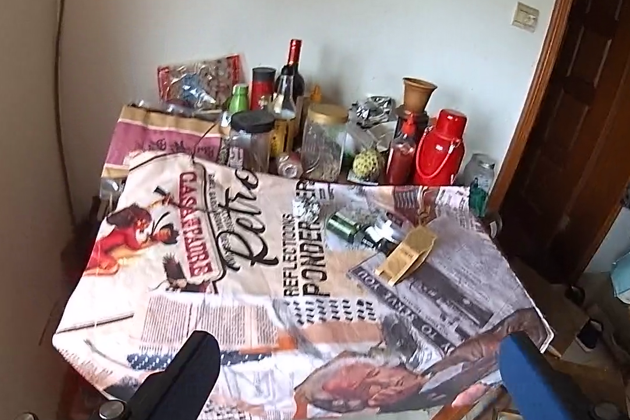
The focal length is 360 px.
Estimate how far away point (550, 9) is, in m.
0.87
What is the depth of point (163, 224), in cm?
57.7
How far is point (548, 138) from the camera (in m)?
1.86
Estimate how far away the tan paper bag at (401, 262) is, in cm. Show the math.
True size ~ 12.0 cm
Endpoints: (385, 281), (431, 230)
Apparent size = sqrt((431 - 385)**2 + (281 - 230)**2) = 69 px
Depth = focal length * true size / apparent size = 360 * 12.0 / 69 = 62.6 cm
